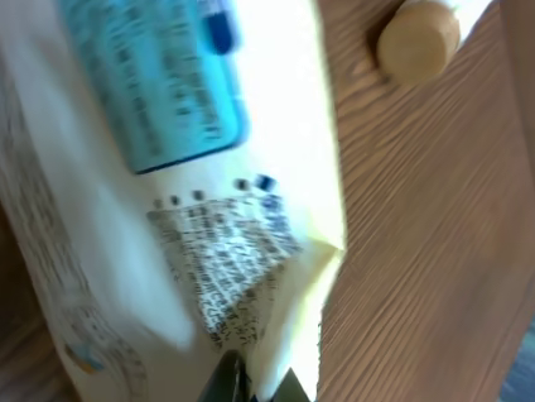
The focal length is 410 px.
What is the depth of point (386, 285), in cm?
32.0
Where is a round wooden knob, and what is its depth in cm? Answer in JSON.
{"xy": [418, 36], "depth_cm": 26.3}
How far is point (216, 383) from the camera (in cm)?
7.7
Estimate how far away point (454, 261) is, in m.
0.390
